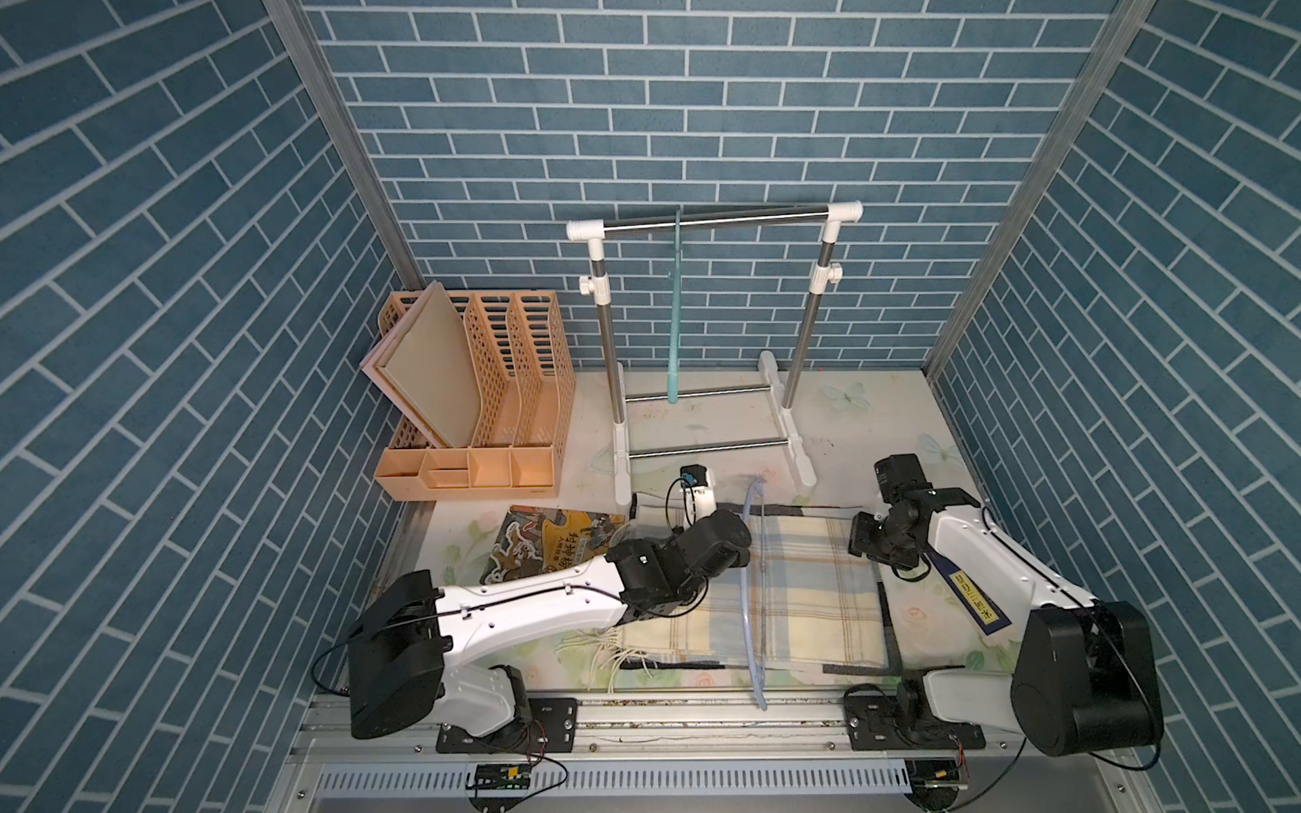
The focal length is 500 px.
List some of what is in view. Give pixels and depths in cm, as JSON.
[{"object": "white and steel clothes rack", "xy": [652, 422], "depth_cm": 113.9}, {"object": "teal green clothes hanger", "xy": [673, 386], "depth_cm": 74.3}]
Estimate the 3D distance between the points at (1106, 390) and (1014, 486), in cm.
28.1
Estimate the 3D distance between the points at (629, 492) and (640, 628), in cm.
25.1
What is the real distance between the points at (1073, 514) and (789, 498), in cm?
47.0
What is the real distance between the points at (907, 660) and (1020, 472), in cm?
42.9
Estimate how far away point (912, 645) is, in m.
0.833
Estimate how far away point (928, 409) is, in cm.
118.9
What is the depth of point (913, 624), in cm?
85.0
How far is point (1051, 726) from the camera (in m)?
0.425
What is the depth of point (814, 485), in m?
0.992
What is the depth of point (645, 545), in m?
0.588
